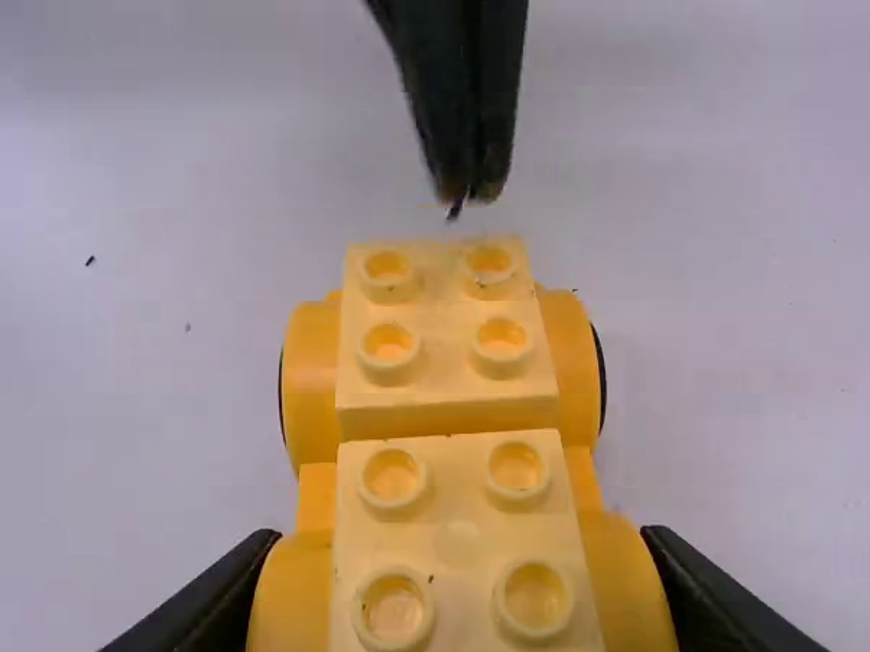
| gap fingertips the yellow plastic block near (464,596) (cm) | 2.6 |
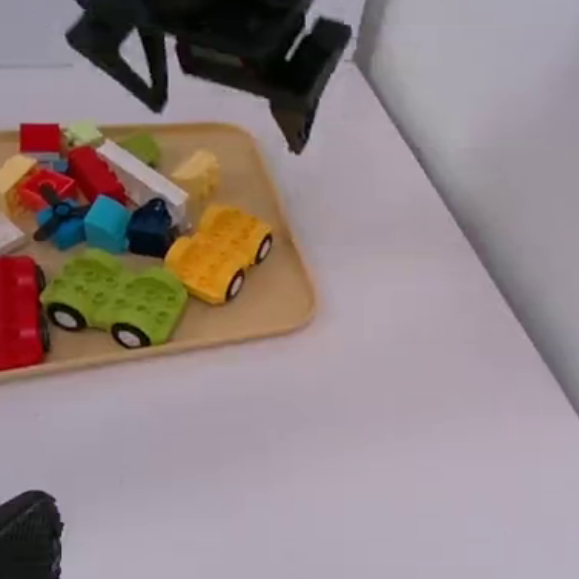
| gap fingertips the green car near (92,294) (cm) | 39.1 |
